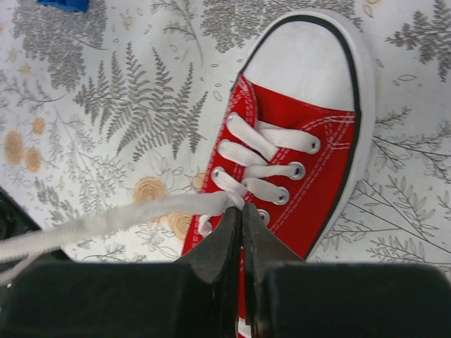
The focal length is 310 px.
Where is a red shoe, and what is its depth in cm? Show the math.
Position in the image: (289, 158)
Endpoints: (232, 90), (366, 159)
Span in pixels = sqrt((366 - 232)^2 + (159 - 90)^2) = 151 px
Real span: about 8.6 cm
Depth = focal length * real span / span in pixels = 310 * 8.6 / 151 = 17.7 cm
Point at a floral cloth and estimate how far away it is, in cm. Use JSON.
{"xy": [90, 91], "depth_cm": 29.3}
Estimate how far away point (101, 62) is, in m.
0.286
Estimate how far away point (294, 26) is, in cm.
15.8
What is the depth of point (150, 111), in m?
0.262
